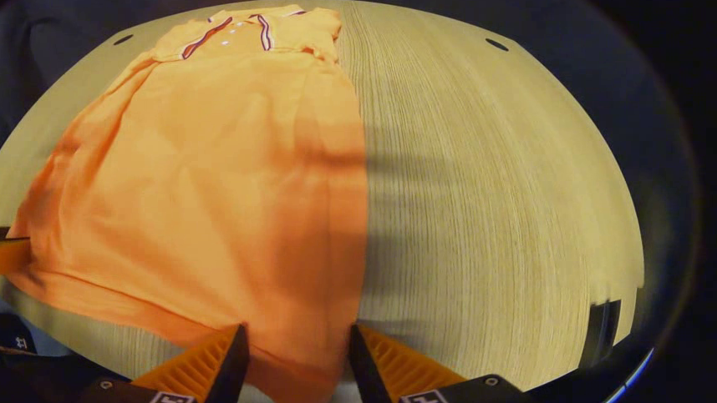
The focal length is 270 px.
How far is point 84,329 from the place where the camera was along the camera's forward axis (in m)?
0.088

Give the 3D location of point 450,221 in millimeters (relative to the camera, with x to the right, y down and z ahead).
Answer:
(59, 13, 165)

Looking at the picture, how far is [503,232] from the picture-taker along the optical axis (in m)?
0.170

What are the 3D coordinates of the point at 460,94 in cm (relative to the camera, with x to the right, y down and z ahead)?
(11.0, -12.2, 24.1)

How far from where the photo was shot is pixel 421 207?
16.6 cm

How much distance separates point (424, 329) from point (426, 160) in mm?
123

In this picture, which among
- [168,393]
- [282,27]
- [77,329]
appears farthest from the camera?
[282,27]

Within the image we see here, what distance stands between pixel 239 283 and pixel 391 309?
0.083 metres

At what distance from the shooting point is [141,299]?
10.6 centimetres

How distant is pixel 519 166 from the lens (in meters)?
0.206

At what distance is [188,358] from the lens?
77 mm

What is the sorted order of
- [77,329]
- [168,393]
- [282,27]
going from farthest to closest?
[282,27] > [77,329] > [168,393]

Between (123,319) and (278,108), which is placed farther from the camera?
(278,108)

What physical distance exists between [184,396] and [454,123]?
0.834ft

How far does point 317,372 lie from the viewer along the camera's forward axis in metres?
0.110

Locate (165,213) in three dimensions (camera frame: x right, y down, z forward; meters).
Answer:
(-0.114, 0.006, 0.130)

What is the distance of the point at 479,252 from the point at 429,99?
0.152 metres

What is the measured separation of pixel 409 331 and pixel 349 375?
42 mm

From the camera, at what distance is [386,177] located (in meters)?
0.173

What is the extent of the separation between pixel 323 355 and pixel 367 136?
159 millimetres

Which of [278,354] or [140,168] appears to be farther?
[140,168]

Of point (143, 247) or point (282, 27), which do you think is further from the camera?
point (282, 27)

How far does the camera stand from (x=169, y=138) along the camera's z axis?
0.524 feet
